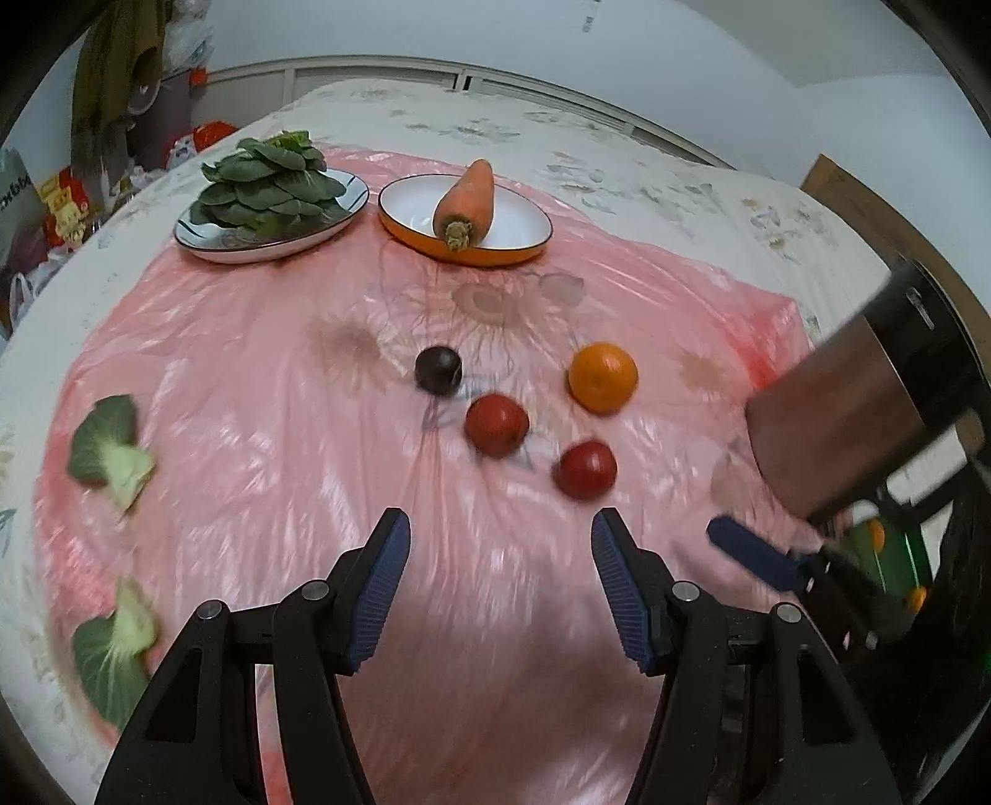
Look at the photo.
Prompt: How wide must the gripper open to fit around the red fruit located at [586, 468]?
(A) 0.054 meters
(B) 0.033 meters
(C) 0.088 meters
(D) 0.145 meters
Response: (B)

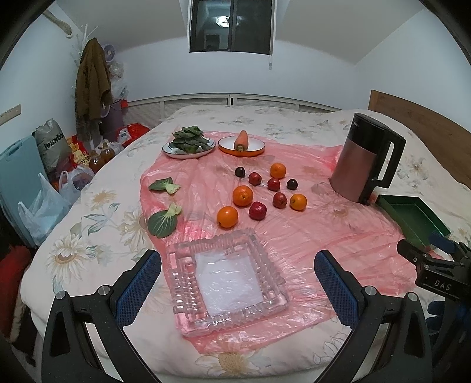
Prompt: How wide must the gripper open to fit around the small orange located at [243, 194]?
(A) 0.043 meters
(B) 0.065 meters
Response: (A)

